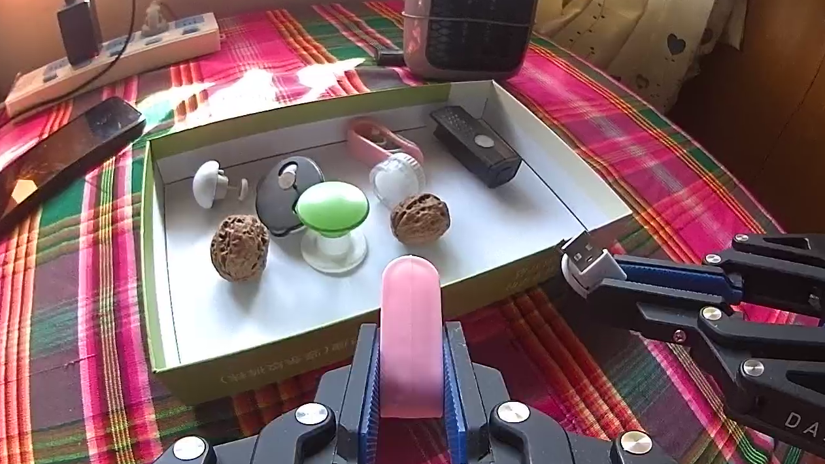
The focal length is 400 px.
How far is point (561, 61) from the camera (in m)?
0.448
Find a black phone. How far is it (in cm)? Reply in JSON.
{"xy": [108, 125], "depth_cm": 23.7}
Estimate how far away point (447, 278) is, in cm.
19.9
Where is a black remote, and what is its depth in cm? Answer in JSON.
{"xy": [465, 134], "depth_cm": 24.9}
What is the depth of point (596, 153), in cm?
30.5
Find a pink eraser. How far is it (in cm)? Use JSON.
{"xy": [410, 291], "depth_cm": 11.6}
